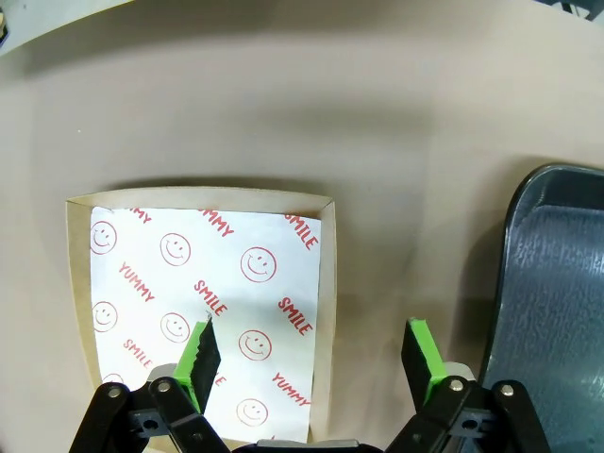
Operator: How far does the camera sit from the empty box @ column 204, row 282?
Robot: Its depth is about 15.8 centimetres.
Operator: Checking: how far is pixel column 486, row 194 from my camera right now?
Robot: That's 14.7 centimetres.
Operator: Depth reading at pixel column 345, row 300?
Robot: Around 16.2 centimetres.
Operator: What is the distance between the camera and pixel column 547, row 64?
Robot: Roughly 13.3 centimetres from the viewpoint.
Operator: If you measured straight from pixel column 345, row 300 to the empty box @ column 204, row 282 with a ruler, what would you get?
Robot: I get 6.9 centimetres.
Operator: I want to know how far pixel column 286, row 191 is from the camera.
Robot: Depth: 14.4 centimetres.
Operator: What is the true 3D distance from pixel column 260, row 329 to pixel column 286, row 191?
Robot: Around 6.7 centimetres.
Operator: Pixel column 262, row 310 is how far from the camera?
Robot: Somewhere near 15.7 centimetres.
